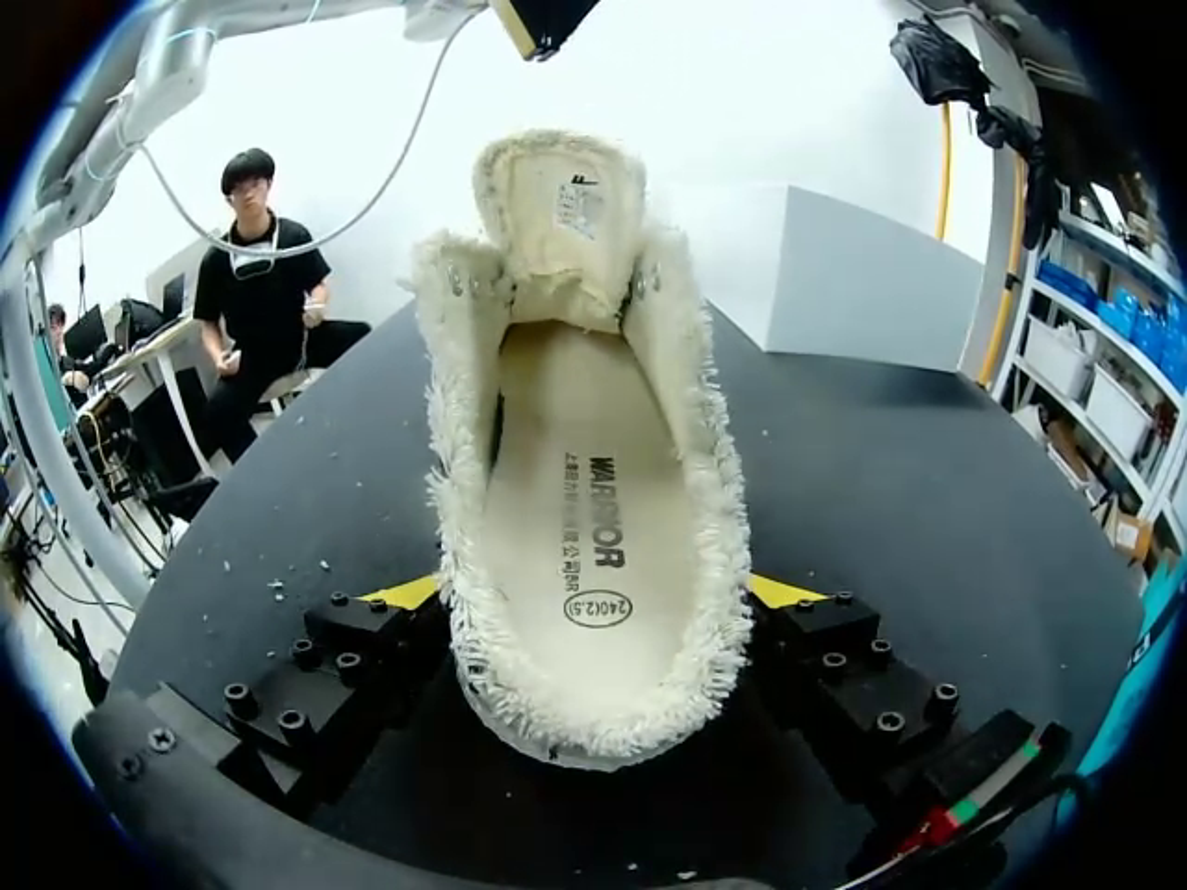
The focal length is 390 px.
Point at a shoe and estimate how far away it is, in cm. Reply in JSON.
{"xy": [587, 481], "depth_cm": 12.7}
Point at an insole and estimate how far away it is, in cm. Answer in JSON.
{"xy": [587, 536], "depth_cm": 11.3}
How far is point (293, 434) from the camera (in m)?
0.194
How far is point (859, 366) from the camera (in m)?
0.292
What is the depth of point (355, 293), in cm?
138.1
